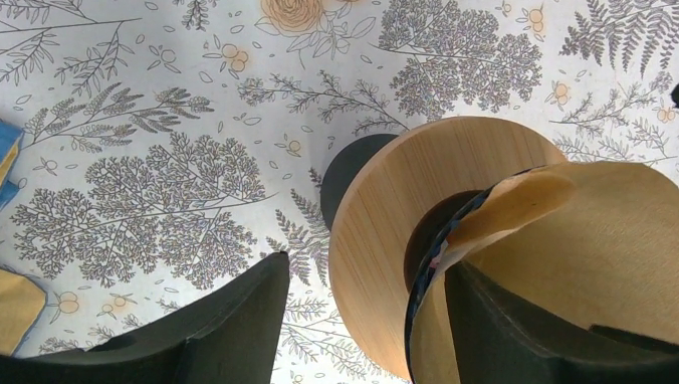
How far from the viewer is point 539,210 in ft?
0.361

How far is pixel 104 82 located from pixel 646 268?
29.4 cm

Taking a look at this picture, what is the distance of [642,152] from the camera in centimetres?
35.2

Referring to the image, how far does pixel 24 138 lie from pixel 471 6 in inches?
11.81

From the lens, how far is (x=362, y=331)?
176 mm

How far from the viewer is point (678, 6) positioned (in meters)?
0.332

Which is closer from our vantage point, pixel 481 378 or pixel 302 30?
pixel 481 378

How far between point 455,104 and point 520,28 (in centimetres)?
7.5

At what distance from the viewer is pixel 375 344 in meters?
0.177

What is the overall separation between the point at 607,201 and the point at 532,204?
2.7 cm

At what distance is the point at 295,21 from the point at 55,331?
0.258 metres

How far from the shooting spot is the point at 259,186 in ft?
0.988

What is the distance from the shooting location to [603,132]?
1.121 ft

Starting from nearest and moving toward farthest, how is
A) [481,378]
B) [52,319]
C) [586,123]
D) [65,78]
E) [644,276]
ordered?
[481,378] → [644,276] → [65,78] → [52,319] → [586,123]

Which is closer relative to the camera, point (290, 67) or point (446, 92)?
point (290, 67)

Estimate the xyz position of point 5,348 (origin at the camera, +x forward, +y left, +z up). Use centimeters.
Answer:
(28.3, 20.9, -9.8)

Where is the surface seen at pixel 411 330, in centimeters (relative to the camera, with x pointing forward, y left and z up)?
(12.2, -2.1, -4.0)

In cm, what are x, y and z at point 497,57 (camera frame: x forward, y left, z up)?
(31.4, -11.8, 9.9)

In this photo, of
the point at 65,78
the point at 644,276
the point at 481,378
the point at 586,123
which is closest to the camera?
the point at 481,378

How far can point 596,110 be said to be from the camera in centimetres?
33.7

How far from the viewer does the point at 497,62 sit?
0.315m

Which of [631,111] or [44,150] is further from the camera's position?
[631,111]

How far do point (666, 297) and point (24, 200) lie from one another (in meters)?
0.333
